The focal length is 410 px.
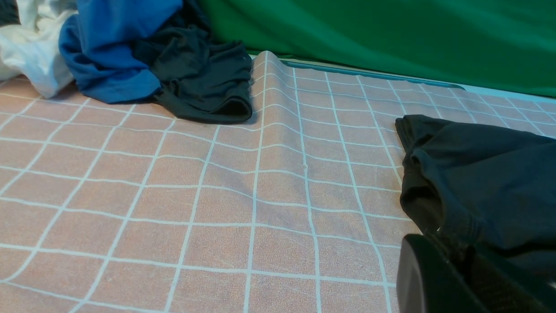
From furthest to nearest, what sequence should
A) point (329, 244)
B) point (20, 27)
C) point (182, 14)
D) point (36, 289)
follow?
point (182, 14), point (20, 27), point (329, 244), point (36, 289)

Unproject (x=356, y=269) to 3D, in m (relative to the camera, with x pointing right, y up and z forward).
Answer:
(0.059, -0.085, 0.306)

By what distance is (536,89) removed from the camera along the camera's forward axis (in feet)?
2.255

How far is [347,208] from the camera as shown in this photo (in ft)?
1.197

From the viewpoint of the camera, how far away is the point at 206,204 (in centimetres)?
33.9

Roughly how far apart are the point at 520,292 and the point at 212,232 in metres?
0.251

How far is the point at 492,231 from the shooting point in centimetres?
32.5

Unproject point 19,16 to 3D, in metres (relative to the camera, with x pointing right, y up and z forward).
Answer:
(-0.323, 0.175, 0.514)

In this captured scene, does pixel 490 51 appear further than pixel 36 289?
Yes

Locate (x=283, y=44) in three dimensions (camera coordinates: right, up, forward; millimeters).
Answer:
(9, 179, 653)

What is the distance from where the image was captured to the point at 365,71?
0.665 metres

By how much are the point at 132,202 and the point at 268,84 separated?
26.7 centimetres

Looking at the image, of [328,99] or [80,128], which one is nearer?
[80,128]

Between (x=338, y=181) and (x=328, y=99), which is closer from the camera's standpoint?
(x=338, y=181)

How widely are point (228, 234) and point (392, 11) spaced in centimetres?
46.5

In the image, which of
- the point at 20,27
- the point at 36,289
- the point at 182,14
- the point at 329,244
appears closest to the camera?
the point at 36,289

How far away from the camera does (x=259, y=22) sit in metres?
0.632

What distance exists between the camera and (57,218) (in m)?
0.304

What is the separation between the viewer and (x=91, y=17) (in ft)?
1.465

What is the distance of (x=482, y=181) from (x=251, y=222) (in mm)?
223

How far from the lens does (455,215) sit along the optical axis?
325mm

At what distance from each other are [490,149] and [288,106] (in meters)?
0.228

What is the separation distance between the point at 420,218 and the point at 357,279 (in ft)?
0.324
